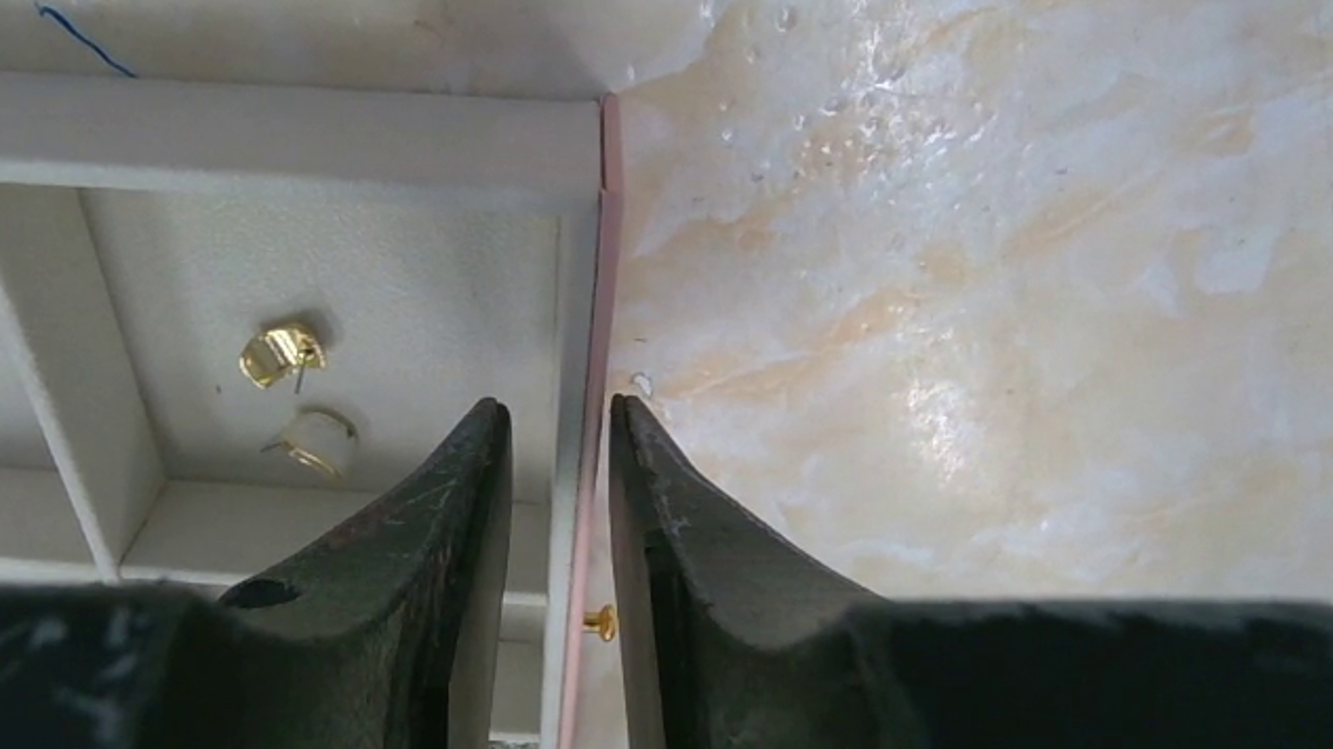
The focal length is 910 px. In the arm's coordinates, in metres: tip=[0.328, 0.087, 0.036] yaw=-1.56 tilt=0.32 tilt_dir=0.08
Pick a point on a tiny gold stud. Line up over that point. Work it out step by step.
Tiny gold stud: pixel (283, 350)
Spot straight below the gripper: (559, 413)
Offset right in the image ≈ -0.050 m
Offset up in the image ≈ 0.000 m
Image right, in the arm's axes = (cos(yaw), sin(yaw)) = (cos(-1.56), sin(-1.56)) = (0.011, -1.000)
Image up, in the arm's axes = (-sin(yaw), cos(yaw)) = (1.000, 0.011)
Move = offset right × image right + offset up × image up = -0.050 × (0.011, -1.000) + 0.000 × (1.000, 0.011) = (-0.001, 0.050) m
Target = tip + move = (0.328, 0.087) + (-0.001, 0.050) = (0.327, 0.137) m
Length of the move = √((-0.001)² + 0.050²) = 0.050 m
Already lined up (within 0.02 m)? 0.050 ≥ 0.02, so no
